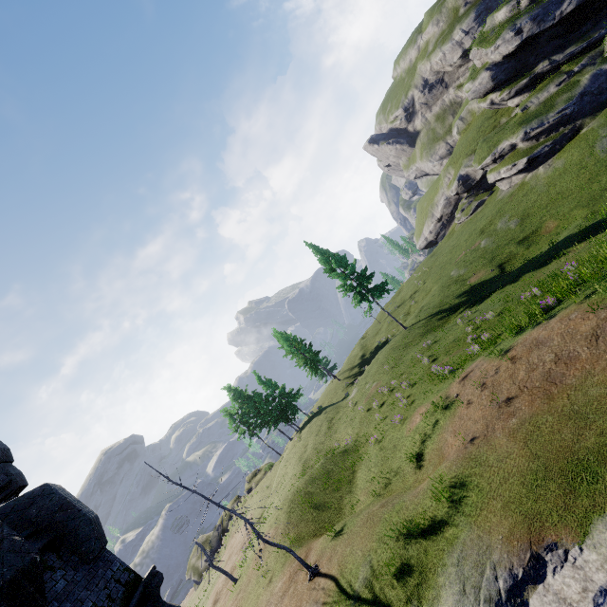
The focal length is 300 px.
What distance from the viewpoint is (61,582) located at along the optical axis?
18.0 feet

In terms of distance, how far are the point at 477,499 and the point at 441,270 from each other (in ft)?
119

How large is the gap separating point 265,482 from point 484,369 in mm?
40581

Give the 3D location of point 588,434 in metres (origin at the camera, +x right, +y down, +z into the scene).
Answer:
(7.93, 3.66, 8.45)

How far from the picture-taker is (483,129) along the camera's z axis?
45.7 m

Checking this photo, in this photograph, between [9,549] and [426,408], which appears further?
[426,408]

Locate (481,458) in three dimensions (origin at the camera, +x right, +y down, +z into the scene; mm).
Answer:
(6152, 5365, 10500)

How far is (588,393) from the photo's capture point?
9.20m

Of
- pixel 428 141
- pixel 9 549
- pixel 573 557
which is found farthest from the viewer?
pixel 428 141

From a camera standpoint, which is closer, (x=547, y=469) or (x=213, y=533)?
(x=547, y=469)

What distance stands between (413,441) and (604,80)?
41795mm

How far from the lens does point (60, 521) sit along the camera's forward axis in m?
6.32

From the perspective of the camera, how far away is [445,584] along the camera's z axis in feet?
27.5

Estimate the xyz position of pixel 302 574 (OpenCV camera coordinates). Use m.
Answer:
(-0.07, 12.38, 13.88)

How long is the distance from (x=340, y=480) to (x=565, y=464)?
14.4m

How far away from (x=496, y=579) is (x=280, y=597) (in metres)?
10.8

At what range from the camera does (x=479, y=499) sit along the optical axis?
371 inches

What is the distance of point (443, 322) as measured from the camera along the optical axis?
29.5 metres

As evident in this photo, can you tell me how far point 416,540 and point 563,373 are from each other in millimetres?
7442

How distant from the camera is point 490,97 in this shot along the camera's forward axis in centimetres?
4025

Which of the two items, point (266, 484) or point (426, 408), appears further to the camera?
point (266, 484)

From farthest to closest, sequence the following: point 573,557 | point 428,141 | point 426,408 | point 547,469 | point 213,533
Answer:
point 428,141 > point 213,533 > point 426,408 > point 547,469 > point 573,557

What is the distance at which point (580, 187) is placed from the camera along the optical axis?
2778cm
